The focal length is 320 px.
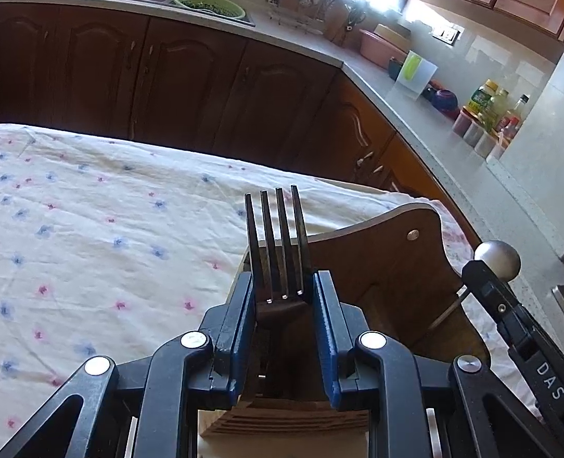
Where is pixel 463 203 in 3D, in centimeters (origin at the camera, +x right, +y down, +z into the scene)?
(35.1, -4.3, 54.9)

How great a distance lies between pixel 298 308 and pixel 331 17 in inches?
60.09

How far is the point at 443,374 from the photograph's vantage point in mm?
71

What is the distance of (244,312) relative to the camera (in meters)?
0.098

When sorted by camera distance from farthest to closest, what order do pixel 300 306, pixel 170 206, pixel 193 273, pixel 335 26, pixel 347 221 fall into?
pixel 335 26 > pixel 347 221 > pixel 170 206 > pixel 193 273 > pixel 300 306

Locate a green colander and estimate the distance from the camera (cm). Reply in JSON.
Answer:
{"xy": [208, 4], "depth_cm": 100.3}

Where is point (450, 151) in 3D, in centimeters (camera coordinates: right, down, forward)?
(43.7, -19.2, 73.2)

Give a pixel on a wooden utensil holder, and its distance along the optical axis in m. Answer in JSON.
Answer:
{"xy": [380, 275], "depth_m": 0.159}

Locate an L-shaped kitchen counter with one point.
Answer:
(295, 35)

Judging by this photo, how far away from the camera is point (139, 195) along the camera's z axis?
0.321m

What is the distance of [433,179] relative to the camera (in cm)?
63.7

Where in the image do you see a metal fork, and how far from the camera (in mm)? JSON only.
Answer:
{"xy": [282, 310], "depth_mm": 123}

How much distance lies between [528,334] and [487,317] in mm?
341

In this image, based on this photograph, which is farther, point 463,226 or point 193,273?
point 463,226

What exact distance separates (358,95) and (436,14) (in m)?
0.955

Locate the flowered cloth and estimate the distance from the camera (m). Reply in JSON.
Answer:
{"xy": [63, 231], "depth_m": 0.252}

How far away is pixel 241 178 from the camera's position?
1.304 ft

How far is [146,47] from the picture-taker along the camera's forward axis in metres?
0.885

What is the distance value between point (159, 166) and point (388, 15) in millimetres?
1680

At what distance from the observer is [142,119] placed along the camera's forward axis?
3.557 feet

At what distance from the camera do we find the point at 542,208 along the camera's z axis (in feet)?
2.070

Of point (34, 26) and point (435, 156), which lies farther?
point (34, 26)
